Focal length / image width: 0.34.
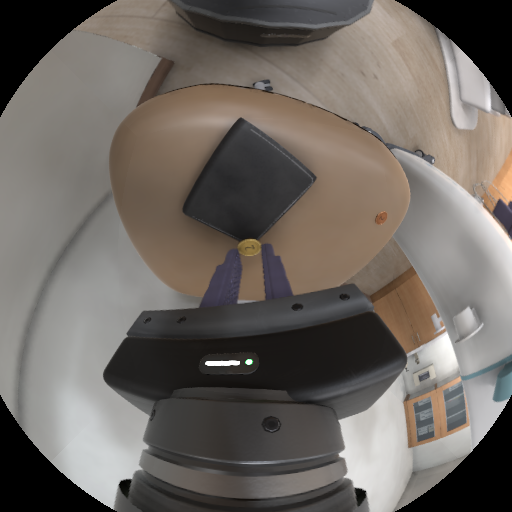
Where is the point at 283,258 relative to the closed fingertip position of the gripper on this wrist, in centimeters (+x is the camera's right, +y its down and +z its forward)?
(4.6, 0.3, 7.7)

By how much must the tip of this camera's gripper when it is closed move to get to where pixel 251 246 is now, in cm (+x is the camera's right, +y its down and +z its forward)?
(0.0, -1.0, -0.7)

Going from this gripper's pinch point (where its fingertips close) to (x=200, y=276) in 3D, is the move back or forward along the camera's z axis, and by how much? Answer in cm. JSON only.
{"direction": "forward", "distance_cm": 9.0}

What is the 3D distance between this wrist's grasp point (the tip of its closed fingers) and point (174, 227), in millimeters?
102

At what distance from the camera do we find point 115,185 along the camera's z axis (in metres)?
0.141

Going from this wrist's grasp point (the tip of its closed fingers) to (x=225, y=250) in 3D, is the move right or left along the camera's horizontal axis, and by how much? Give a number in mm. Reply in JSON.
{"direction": "left", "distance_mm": 37}

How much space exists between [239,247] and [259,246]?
20 millimetres

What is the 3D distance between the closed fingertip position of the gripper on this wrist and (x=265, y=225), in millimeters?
37

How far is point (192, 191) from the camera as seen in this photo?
6.05 inches

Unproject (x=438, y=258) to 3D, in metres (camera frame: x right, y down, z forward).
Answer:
(0.558, 0.008, 0.328)

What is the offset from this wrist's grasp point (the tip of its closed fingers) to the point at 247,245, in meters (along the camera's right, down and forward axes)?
(-0.004, -0.011, -0.008)

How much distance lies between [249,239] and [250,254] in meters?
0.022

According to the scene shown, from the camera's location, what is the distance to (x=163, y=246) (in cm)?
21.6

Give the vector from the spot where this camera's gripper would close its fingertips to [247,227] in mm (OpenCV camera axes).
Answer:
(-4, -31, 1)

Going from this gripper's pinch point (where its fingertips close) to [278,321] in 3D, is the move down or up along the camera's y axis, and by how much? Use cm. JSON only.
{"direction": "down", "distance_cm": 2.3}

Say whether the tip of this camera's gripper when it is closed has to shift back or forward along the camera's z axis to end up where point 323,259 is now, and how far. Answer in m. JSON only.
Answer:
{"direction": "forward", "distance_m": 0.084}

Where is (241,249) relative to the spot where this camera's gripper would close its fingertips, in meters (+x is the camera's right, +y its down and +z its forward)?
(-0.010, -0.007, -0.005)

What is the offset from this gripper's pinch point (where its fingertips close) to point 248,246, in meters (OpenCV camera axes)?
(-0.003, -0.010, -0.007)

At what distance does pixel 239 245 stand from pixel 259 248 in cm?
2.1

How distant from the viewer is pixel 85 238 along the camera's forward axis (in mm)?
380
